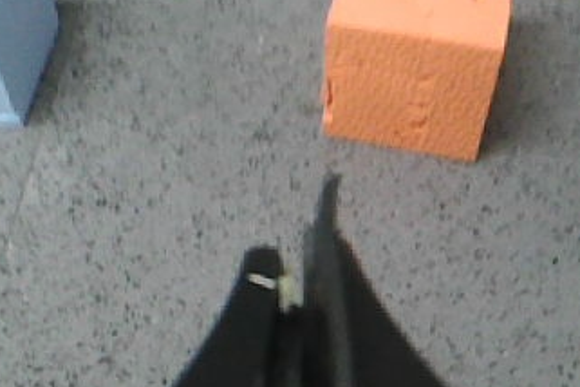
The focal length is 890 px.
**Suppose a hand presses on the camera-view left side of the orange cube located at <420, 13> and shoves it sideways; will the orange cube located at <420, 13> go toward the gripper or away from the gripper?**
away from the gripper

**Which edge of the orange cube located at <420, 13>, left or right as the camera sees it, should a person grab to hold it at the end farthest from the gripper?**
right

